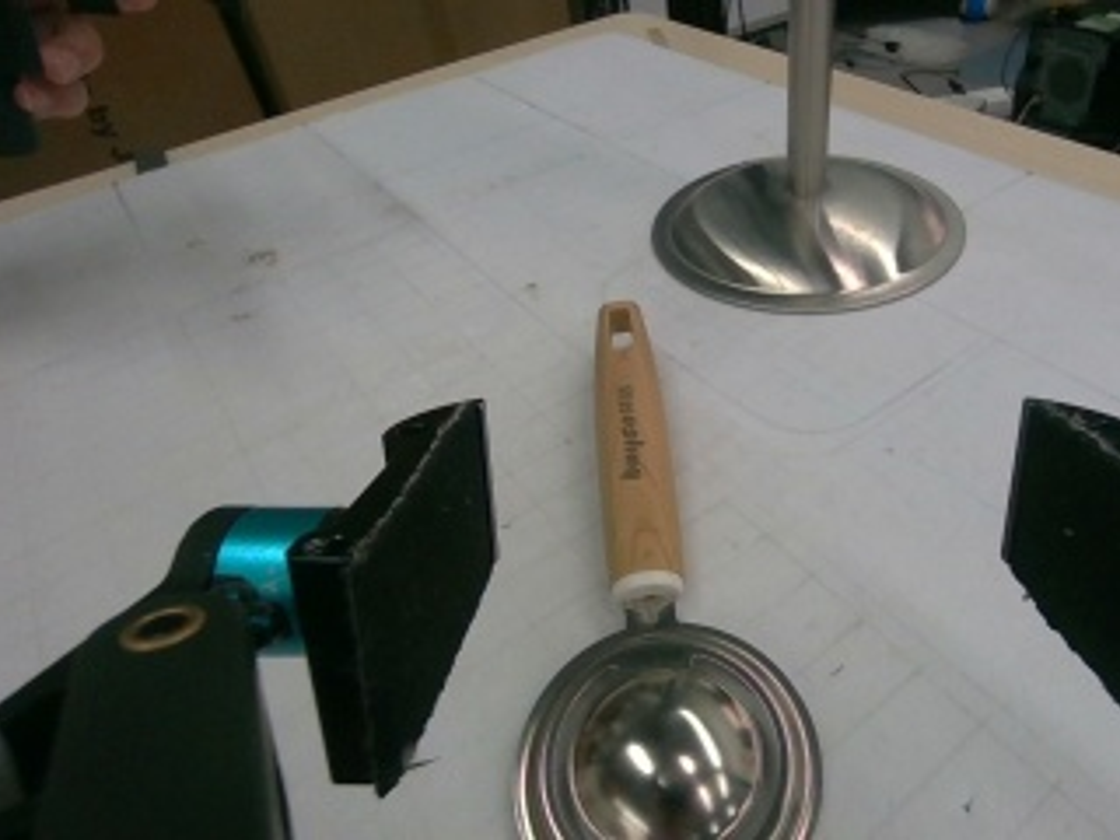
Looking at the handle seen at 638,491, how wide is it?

0.8in.

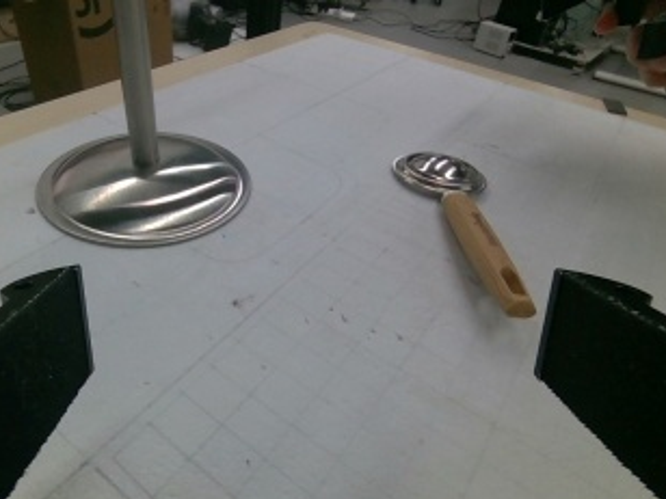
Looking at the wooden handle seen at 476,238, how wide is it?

0.8in.

